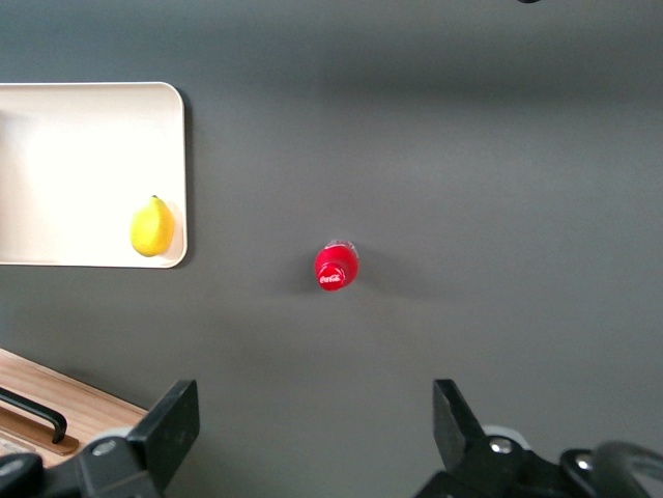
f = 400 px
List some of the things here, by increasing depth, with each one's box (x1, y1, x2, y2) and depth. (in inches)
- red coca-cola bottle: [314, 241, 358, 292], 15.8 in
- yellow pear: [131, 195, 175, 257], 21.5 in
- wooden board: [0, 349, 147, 467], 22.2 in
- white rectangular tray: [0, 82, 188, 268], 23.0 in

